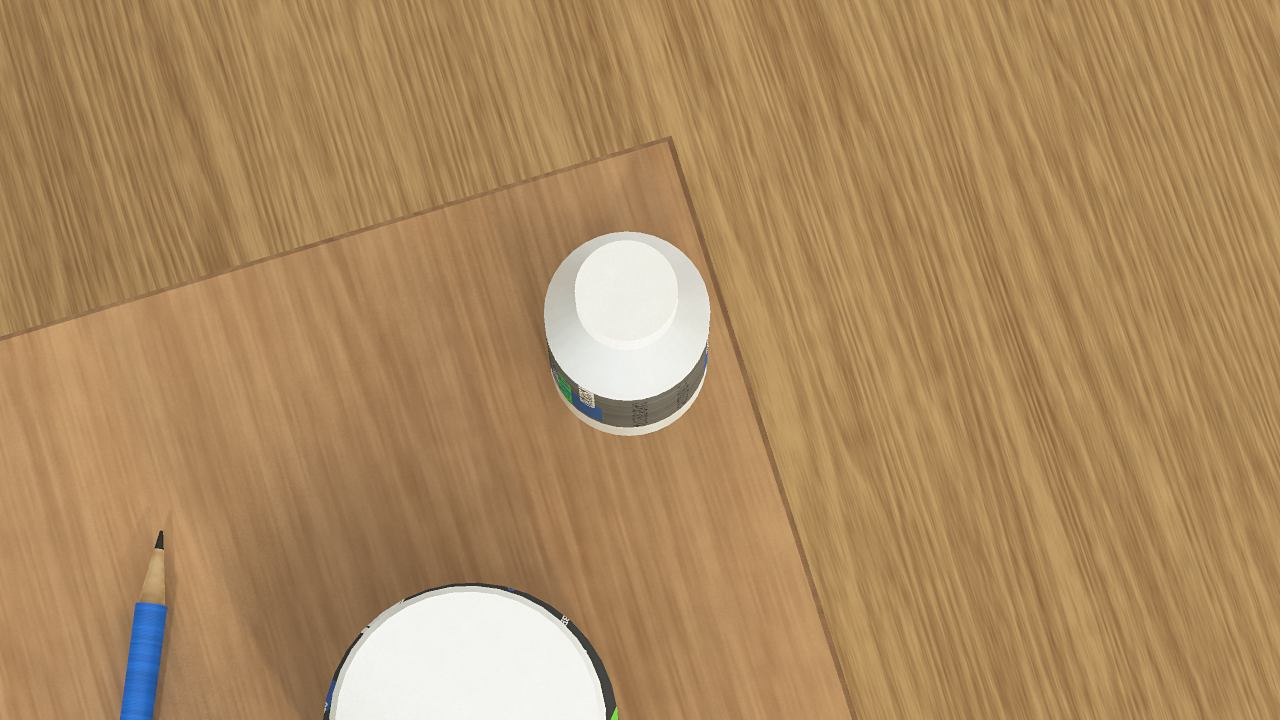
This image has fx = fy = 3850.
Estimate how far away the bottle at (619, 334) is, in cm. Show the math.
Physical span ~ 4.8 cm
Opposite edges: (546, 334), (708, 334)
Span in the image = 708 - 546 = 162 px
Distance from the camera = focal length * physical span / span in the image = 3850 * 4.8 / 162 = 114.1 cm
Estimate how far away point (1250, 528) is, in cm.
204.0
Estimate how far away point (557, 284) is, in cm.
114.7
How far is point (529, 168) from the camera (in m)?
2.080
